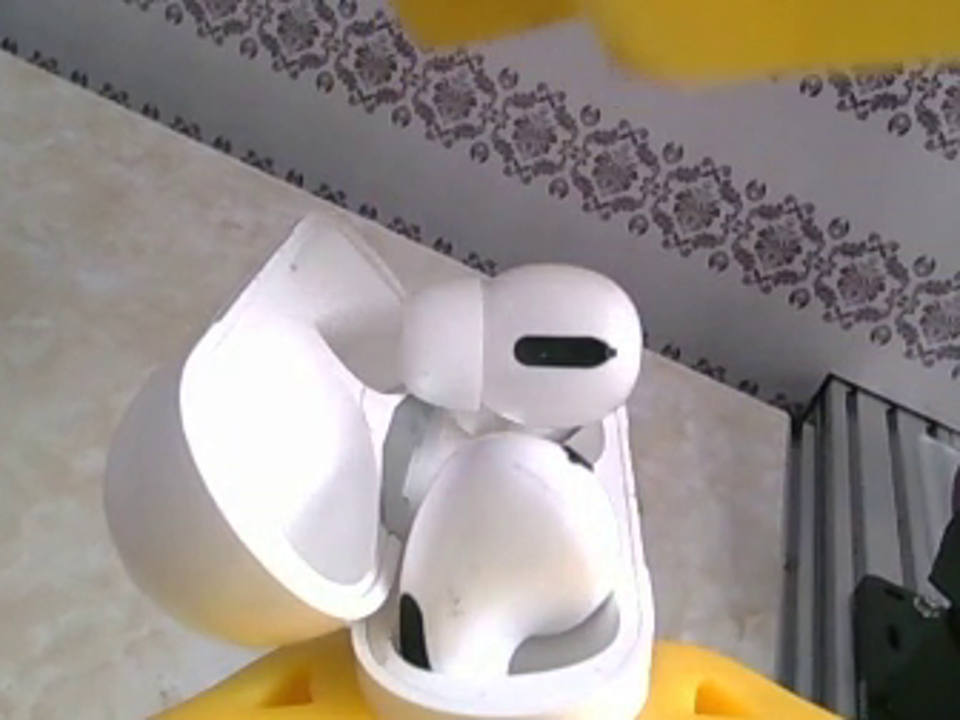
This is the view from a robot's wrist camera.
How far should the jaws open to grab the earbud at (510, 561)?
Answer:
~0.6 in
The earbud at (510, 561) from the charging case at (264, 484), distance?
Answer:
~0.7 in
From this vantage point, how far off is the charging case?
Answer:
~3.1 in
